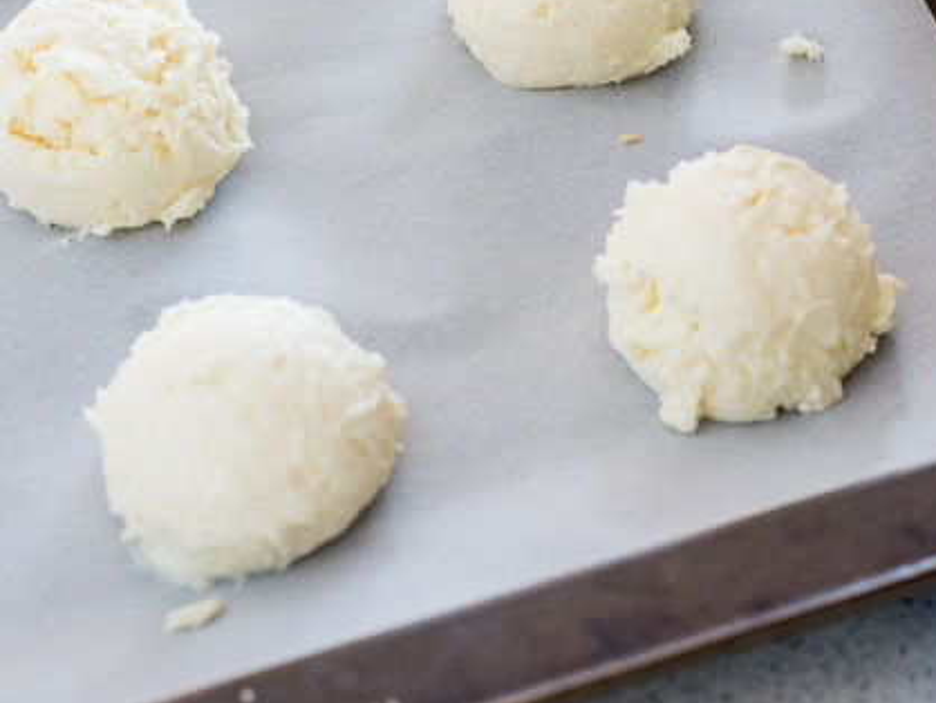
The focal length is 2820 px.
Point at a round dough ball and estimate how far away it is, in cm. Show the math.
Location: (242, 435)
Endpoints: (110, 507), (381, 359)
Apparent size = sqrt((381 - 110)^2 + (507 - 359)^2) = 309 px
True size ≈ 4.1 cm
Depth = focal length * true size / apparent size = 2820 * 4.1 / 309 = 37.4 cm
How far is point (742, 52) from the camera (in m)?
0.44
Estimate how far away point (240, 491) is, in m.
0.37
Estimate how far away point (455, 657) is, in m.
0.35
